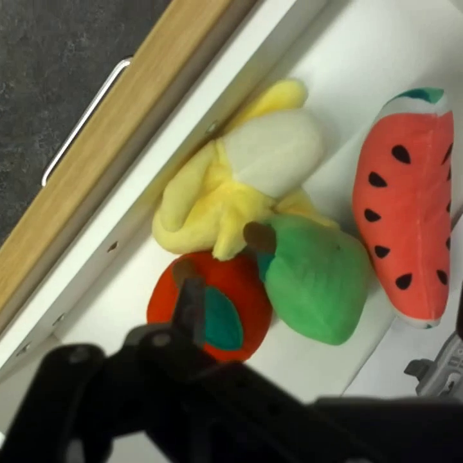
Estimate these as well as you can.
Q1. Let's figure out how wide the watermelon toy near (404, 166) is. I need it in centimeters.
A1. Probably around 5.2 centimeters.

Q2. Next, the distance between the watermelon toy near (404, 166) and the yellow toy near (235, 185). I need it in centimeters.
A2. roughly 9.1 centimeters

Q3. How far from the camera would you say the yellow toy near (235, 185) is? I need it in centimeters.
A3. Somewhere near 26.8 centimeters.

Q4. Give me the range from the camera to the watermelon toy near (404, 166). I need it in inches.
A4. It's roughly 9.4 inches from the lens.

